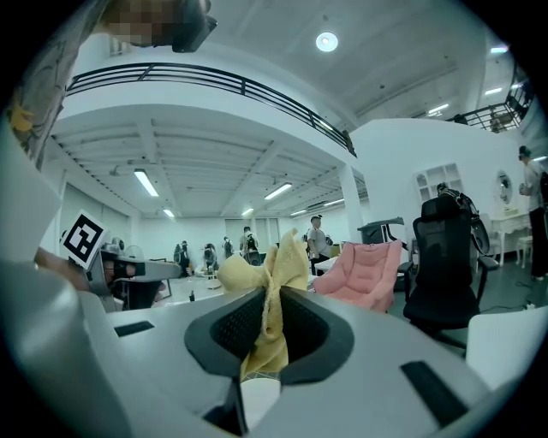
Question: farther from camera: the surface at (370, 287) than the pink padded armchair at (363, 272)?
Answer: no

